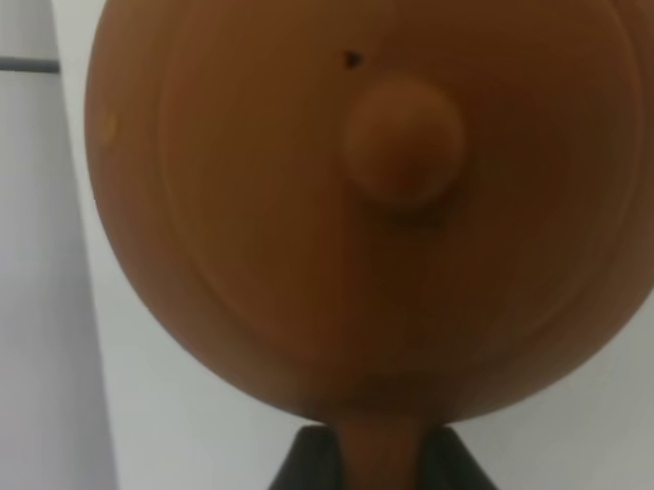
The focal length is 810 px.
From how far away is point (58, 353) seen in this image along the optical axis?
29.2cm

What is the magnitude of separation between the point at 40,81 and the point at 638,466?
9.63 inches

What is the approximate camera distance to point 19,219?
298 millimetres

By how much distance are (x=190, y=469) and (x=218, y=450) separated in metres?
0.013

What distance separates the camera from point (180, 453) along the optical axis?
255mm

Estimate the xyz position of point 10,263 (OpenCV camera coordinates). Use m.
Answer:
(-0.111, 0.007, 0.293)

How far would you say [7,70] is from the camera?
0.309 m

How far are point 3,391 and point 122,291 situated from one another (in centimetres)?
6.7

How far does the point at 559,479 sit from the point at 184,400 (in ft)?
0.365

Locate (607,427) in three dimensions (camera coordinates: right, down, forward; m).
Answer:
(0.075, 0.049, 0.217)

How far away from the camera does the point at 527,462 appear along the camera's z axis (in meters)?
0.230

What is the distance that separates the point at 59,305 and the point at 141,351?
57 mm

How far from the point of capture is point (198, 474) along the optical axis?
0.252m

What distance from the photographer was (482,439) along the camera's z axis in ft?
0.775

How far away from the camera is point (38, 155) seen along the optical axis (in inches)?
12.04

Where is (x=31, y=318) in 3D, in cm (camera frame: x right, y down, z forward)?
(-10.3, 2.6, 29.2)

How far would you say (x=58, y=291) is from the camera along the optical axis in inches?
11.68

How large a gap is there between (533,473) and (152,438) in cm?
11.6
